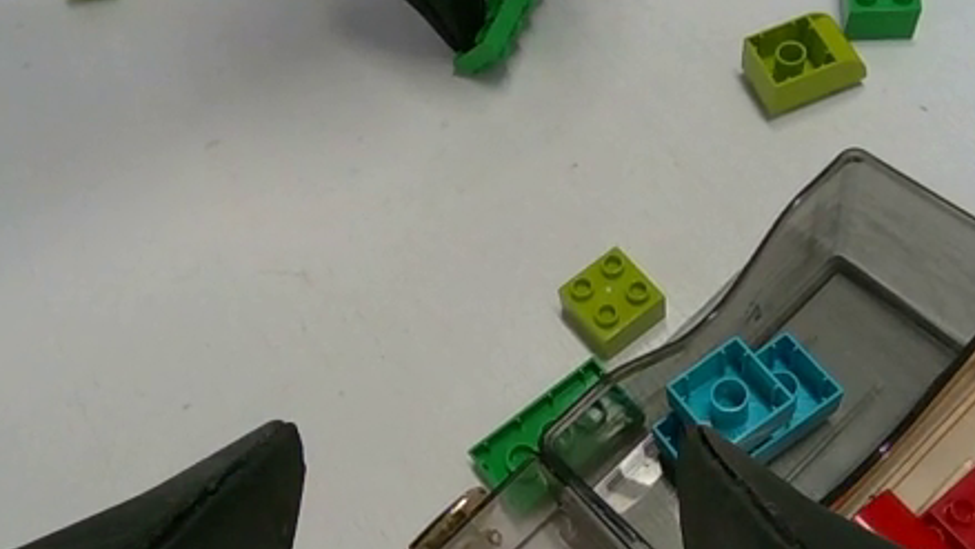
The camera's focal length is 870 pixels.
If the robot visits the small green block near (802,58) first and then the green brick near (609,303), which way does it travel between them, left or right?
A) left B) right
A

If the green brick near (609,303) and the small green block near (802,58) traded places, would the small green block near (802,58) end up to the left or right of the green brick near (609,303)?
A) left B) right
A

